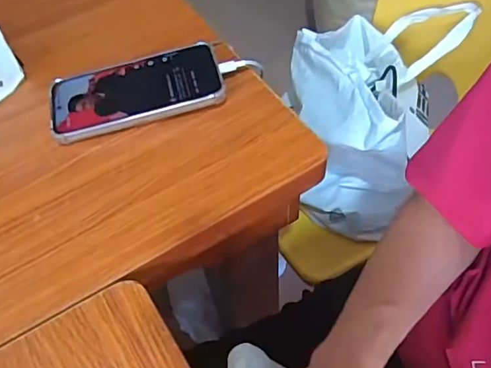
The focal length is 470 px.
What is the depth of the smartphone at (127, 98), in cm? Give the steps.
Edges: (50, 117), (221, 71)
Real span parallel to the image plane ≈ 17.5 cm
Span in pixels = √((221 - 50)² + (117 - 71)²) = 177 px
Distance from the camera = focal length · real span / span in pixels = 470 · 17.5 / 177 = 46.5 cm
